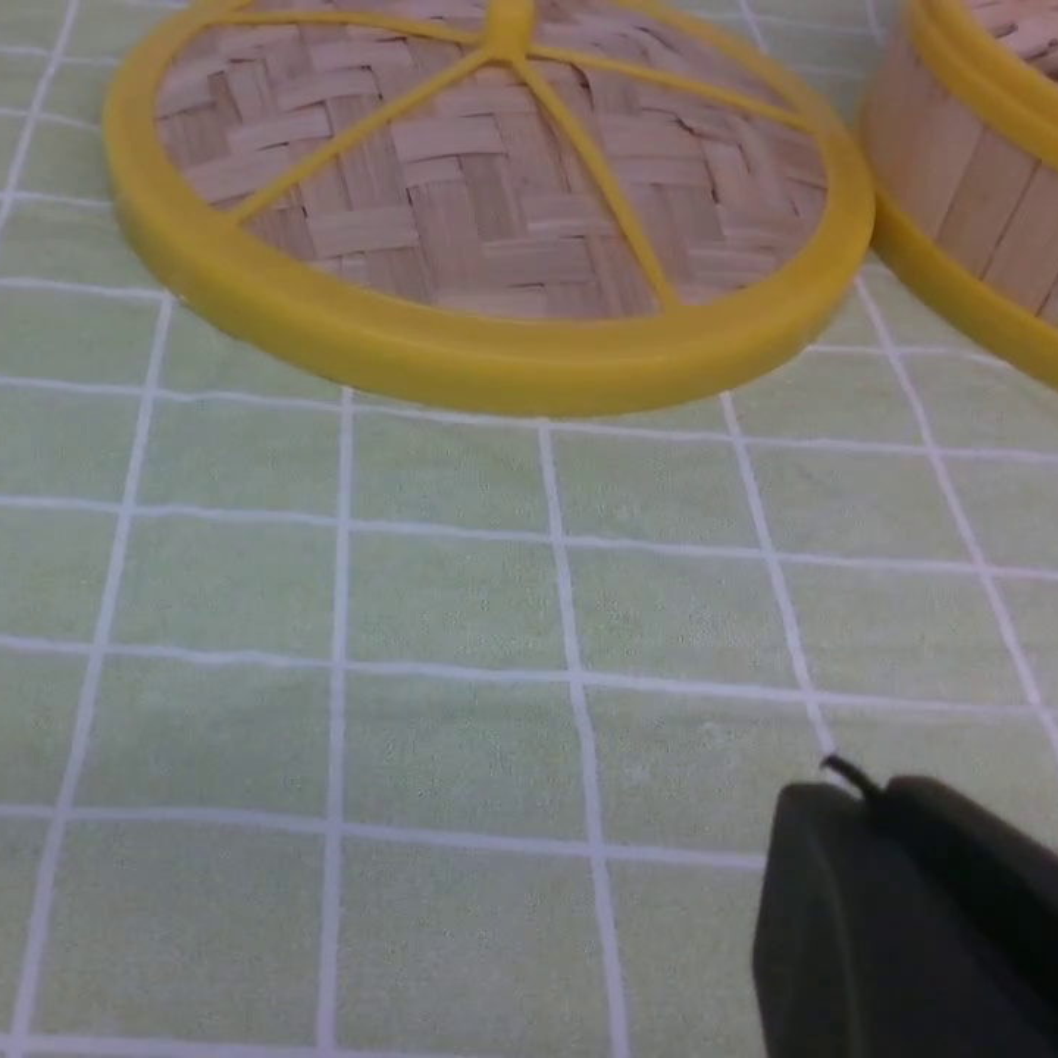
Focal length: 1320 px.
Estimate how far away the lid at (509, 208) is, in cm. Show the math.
Physical size ≈ 20.8 cm
Edge pixels: (116, 208), (872, 208)
Size in pixels = 872 − 116 = 756 px
Depth = focal length × physical size / size in pixels = 1320 × 20.8 / 756 = 36.3 cm
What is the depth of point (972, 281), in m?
0.359
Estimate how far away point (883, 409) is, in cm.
33.6
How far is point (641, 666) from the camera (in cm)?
26.8
